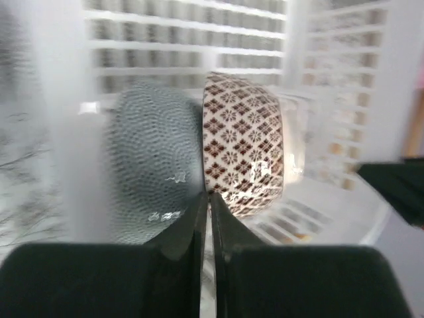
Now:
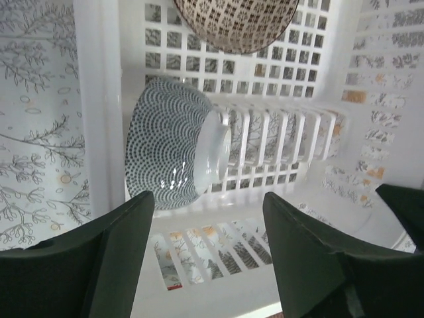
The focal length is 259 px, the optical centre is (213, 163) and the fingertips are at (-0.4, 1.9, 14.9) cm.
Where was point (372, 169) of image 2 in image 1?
[346, 150]
